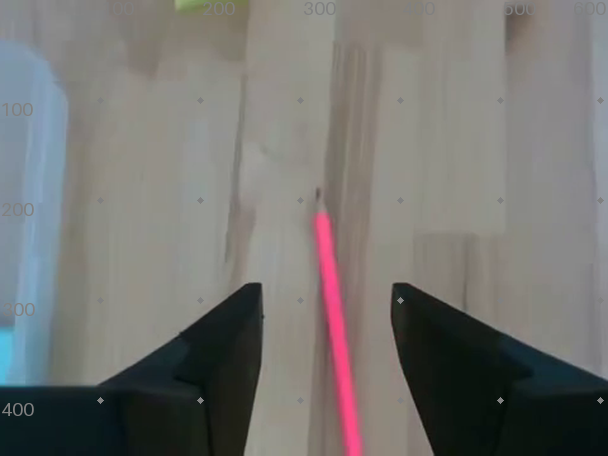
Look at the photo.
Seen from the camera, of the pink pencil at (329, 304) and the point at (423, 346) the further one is the pink pencil at (329, 304).
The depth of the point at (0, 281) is 7.5 in.
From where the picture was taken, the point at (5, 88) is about 8.2 in away.
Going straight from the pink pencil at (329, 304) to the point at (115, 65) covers 6.6 in.
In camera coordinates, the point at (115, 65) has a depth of 8.4 in.
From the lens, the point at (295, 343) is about 7.6 in away.
